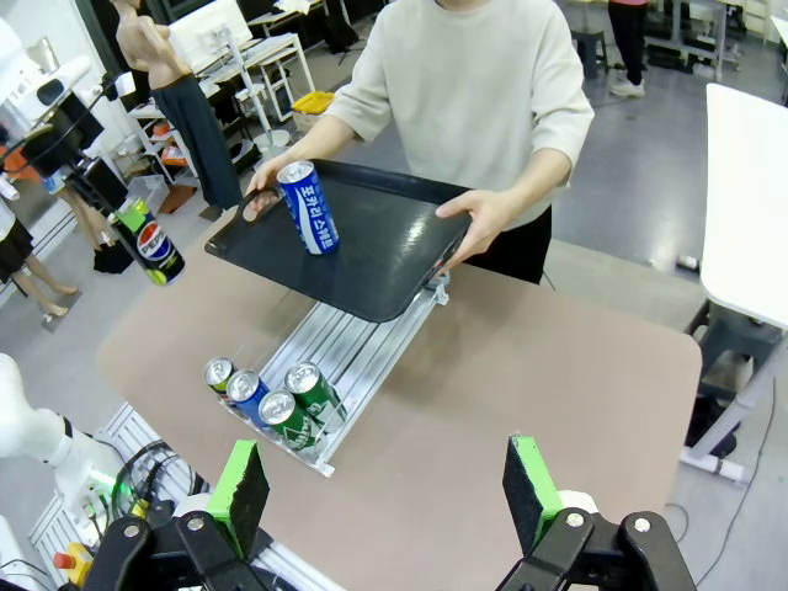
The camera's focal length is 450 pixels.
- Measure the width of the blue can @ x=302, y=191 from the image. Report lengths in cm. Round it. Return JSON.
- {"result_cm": 5}
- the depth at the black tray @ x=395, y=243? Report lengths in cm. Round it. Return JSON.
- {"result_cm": 63}
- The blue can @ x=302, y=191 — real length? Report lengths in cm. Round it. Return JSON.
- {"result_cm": 14}
